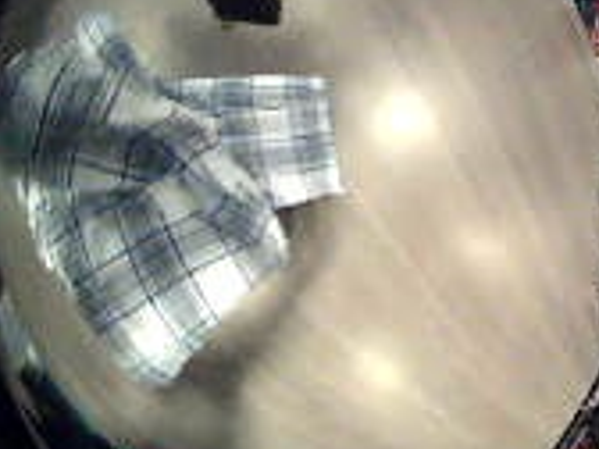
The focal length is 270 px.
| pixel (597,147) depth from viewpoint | 0.306 m. |
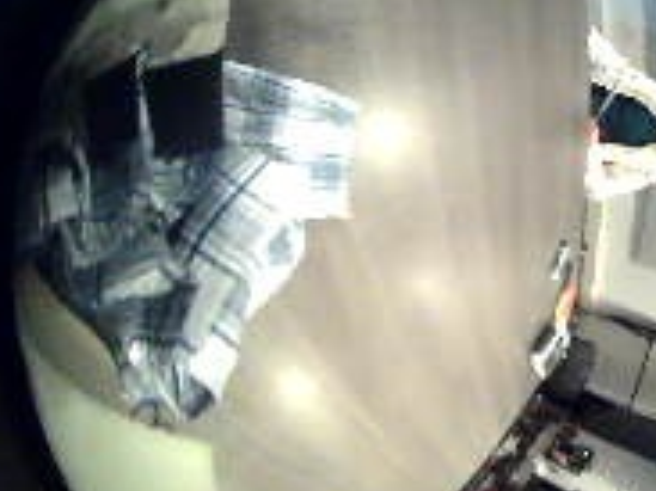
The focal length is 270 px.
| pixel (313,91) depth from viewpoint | 0.252 m. |
